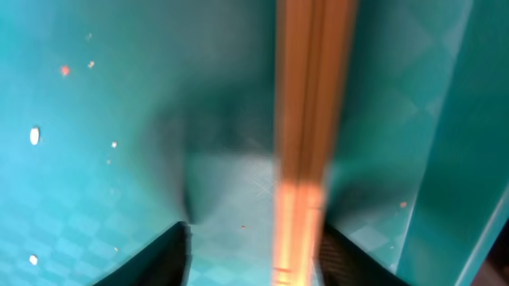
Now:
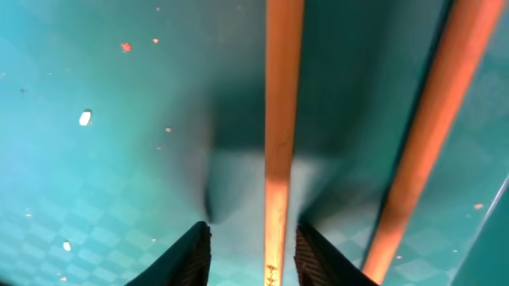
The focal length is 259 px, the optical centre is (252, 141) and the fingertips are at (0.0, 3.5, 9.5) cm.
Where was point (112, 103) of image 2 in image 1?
[62, 121]
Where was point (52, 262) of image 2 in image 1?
[22, 275]
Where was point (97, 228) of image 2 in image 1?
[60, 240]
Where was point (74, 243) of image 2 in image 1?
[39, 256]
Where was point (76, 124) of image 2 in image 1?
[26, 142]
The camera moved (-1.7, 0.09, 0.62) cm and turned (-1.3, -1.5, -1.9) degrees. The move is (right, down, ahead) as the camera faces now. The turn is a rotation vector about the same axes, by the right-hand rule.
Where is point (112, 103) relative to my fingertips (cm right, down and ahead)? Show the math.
In image 1: (62, 121)
Lens distortion: small
Without the rotation = (62, 121) rotated by (1.3, 1.5, 1.9) degrees = (73, 109)
Parallax in x = 73 - 112 = -39 px
Pixels from centre = 73 - 252 = -179 px
Depth = (focal length · move right - pixels from centre · move ahead) / parallax = (259 · (-1.7) - (-179) · 0.62) / (-39) = (-440.3 - (-110.98)) / (-39) = -329.32 / (-39) = 8.4 cm
Right of the camera = (x - centre x) · depth / focal length = (112 - 252) · 8.4 / 259 = -4.5 cm
Down from the camera = (y - centre y) · depth / focal length = (103 - 141) · 8.4 / 259 = -1.2 cm
Offset = (right, down, depth) - fingertips = (-4.5, -1.2, 8.4) - (0.0, 3.5, 9.5) = (-4.5, -4.7, -1.1) cm
Between the fingers? no
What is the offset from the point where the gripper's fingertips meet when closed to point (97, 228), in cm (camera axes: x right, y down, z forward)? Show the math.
In image 1: (60, 240)
Lens distortion: small
Without the rotation = (60, 240) rotated by (1.3, 1.5, 1.9) degrees = (69, 225)
Parallax in x = 69 - 97 = -28 px
Pixels from centre = 69 - 252 = -183 px
Depth = (focal length · move right - pixels from centre · move ahead) / parallax = (259 · (-1.7) - (-183) · 0.62) / (-28) = (-440.3 - (-113.46)) / (-28) = -326.84 / (-28) = 11.7 cm
Right of the camera = (x - centre x) · depth / focal length = (97 - 252) · 11.7 / 259 = -7.0 cm
Down from the camera = (y - centre y) · depth / focal length = (228 - 141) · 11.7 / 259 = 3.9 cm
Offset = (right, down, depth) - fingertips = (-7.0, 3.9, 11.7) - (0.0, 3.5, 9.5) = (-7.0, 0.4, 2.2) cm
Between the fingers? no
